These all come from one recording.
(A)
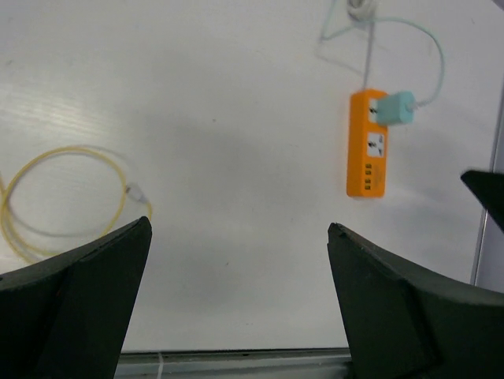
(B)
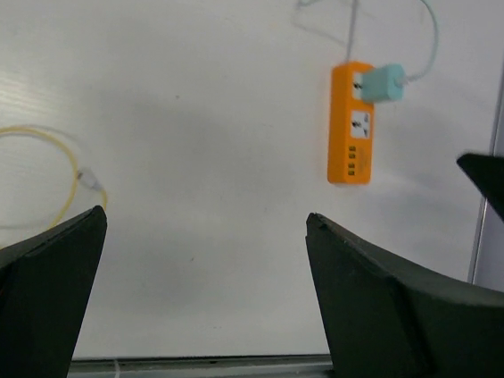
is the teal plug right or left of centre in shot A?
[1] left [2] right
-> [2] right
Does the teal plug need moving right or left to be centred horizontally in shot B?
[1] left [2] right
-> [1] left
